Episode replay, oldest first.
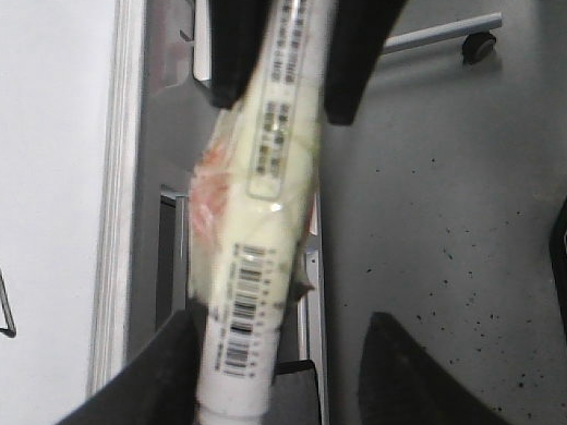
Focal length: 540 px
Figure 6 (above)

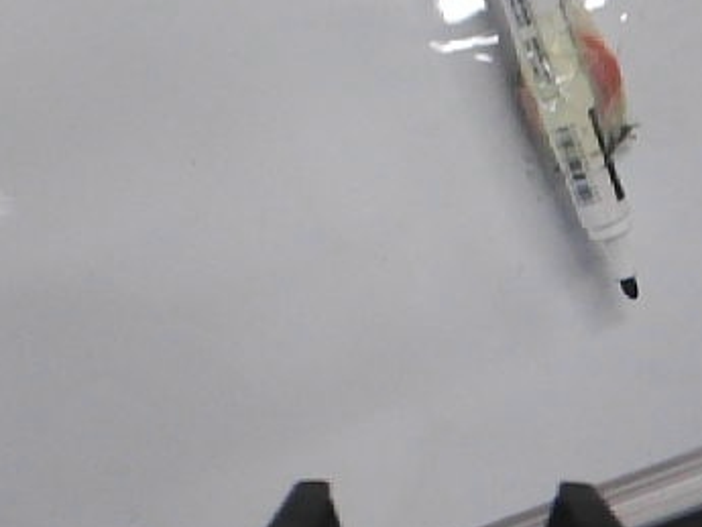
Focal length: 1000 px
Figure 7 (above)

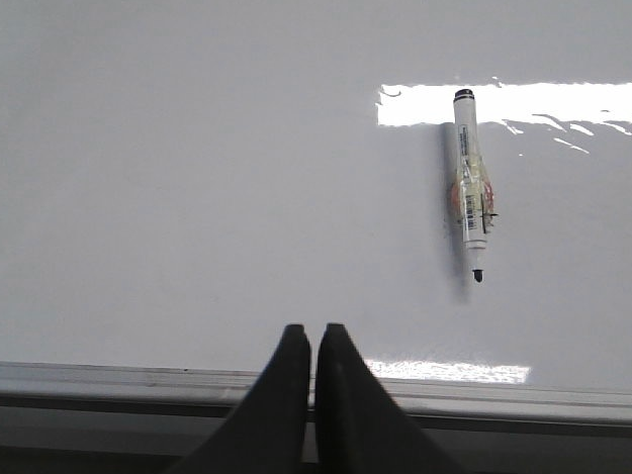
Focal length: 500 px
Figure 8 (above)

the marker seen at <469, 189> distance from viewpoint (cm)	34
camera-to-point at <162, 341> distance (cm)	33
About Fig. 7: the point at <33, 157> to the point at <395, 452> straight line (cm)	14
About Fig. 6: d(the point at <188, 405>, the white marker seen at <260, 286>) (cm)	3
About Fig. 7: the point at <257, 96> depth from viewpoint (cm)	30
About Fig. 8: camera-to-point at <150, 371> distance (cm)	32
